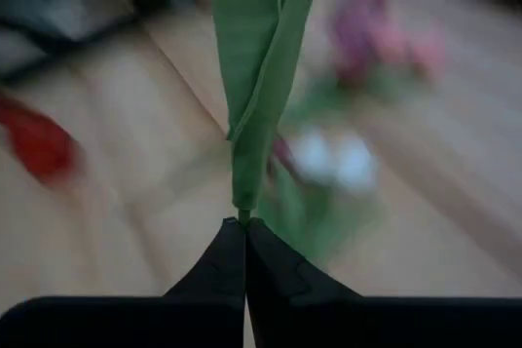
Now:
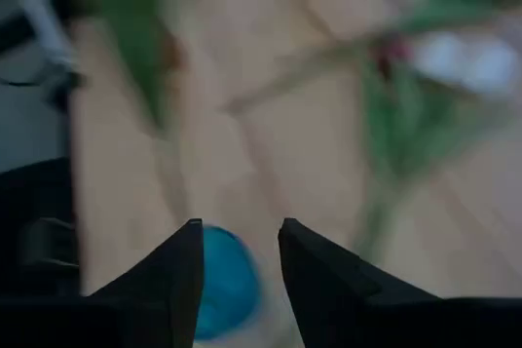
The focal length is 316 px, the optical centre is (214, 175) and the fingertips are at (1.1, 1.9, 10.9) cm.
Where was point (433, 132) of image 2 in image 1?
[317, 227]
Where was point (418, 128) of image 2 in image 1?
[302, 224]
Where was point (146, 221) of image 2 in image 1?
out of view
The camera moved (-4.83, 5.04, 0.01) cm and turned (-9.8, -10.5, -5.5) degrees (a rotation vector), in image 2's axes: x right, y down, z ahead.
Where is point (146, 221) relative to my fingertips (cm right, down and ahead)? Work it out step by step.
Same point in image 1: out of view, so can't triangulate
Depth: about 31.3 cm
Right of the camera = (x - centre x) * depth / focal length = (146 - 214) * 31.3 / 316 = -6.7 cm
Down from the camera = (y - centre y) * depth / focal length = (221 - 175) * 31.3 / 316 = 4.6 cm
From the fingertips = (right, down, depth) - fingertips = (-6.7, 4.6, 31.3) - (1.1, 1.9, 10.9) = (-7.8, 2.7, 20.4) cm
Between the fingers? no
